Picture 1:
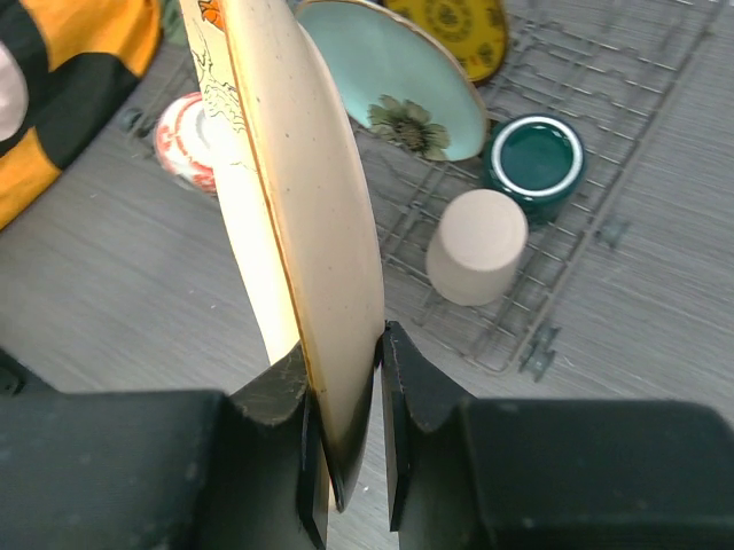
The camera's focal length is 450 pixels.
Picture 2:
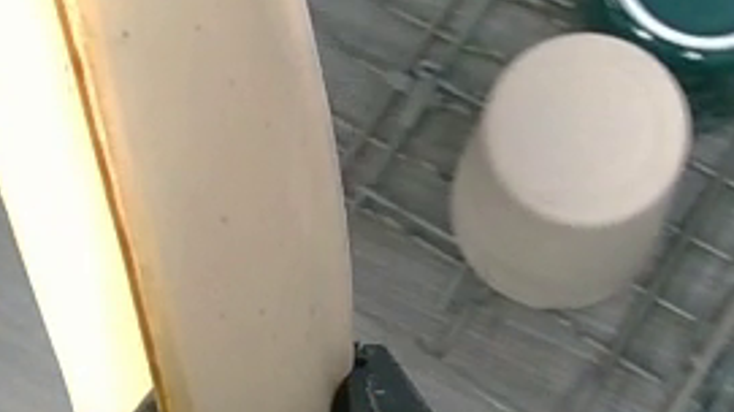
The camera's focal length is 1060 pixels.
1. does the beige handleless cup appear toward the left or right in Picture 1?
right
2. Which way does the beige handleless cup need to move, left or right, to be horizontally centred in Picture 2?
left
